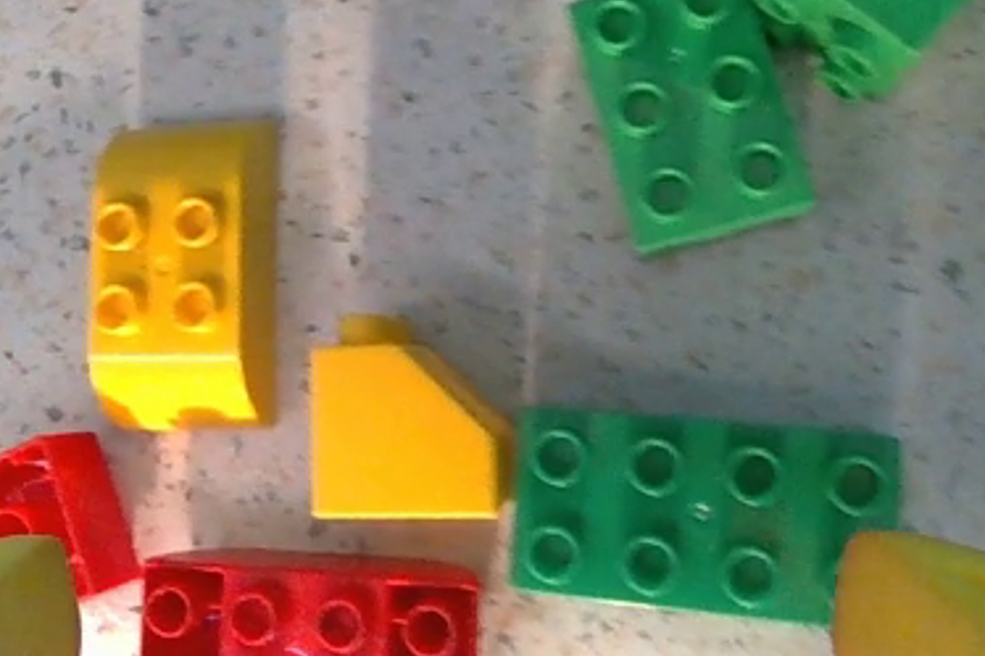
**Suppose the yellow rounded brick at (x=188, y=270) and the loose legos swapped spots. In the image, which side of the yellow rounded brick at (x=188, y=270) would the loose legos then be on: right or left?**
Left.

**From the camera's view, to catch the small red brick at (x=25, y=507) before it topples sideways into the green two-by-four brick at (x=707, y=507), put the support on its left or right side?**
Right.

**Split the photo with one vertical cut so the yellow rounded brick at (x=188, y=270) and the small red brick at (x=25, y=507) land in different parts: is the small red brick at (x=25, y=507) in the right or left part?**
Left.

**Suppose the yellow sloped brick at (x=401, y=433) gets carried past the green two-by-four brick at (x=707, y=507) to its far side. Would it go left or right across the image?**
Right.

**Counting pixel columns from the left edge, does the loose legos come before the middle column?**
No.

